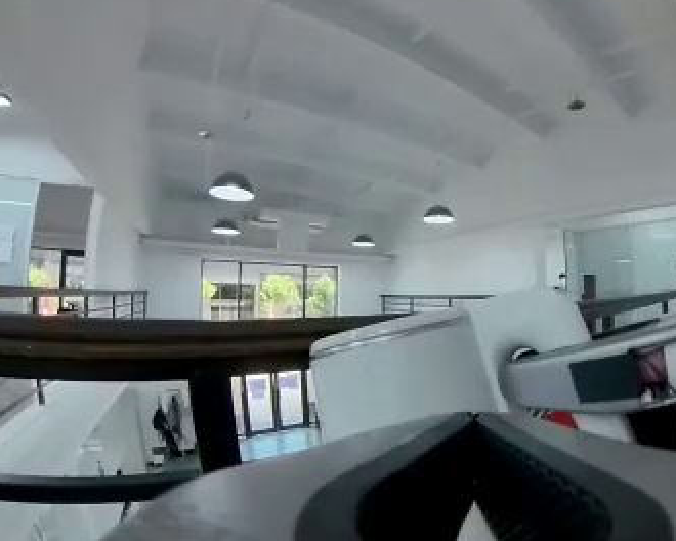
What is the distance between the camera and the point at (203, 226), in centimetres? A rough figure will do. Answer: 675cm.
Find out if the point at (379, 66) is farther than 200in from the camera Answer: No.
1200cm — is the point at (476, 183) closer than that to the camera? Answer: Yes.
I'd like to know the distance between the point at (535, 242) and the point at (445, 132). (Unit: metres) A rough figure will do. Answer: 2.37m.
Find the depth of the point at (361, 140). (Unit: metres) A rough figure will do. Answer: 4.90m.
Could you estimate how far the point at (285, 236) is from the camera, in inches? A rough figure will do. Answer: 254in.
